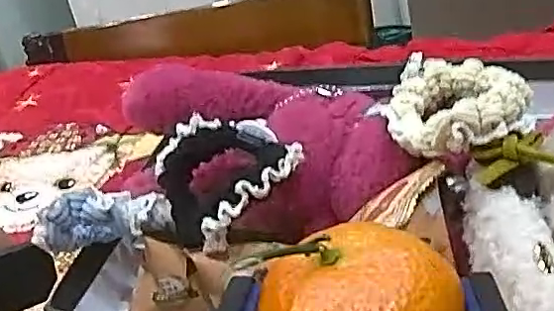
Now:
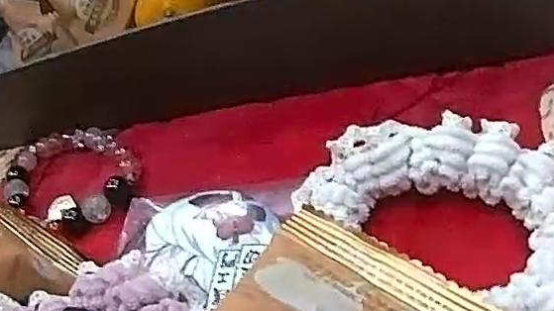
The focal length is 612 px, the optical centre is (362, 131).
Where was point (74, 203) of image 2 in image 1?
out of view
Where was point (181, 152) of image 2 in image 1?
out of view
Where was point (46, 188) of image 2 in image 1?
out of view
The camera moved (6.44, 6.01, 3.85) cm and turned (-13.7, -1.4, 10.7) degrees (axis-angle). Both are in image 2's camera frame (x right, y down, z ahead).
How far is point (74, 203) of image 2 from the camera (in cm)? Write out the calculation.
Match in image 1: out of view, so can't triangulate
Estimated depth ≈ 19.3 cm
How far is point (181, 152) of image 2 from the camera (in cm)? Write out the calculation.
Match in image 1: out of view, so can't triangulate
Estimated depth ≈ 19.4 cm
